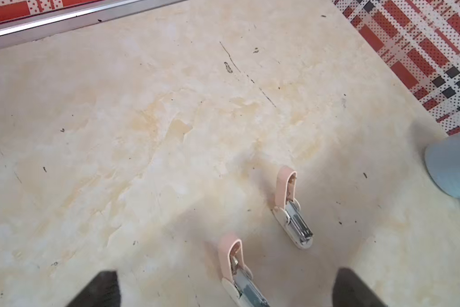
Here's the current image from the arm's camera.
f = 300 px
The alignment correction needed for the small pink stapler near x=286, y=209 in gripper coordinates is 85 millimetres right and 199 millimetres down.
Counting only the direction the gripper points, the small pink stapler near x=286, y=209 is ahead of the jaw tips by 248 millimetres.
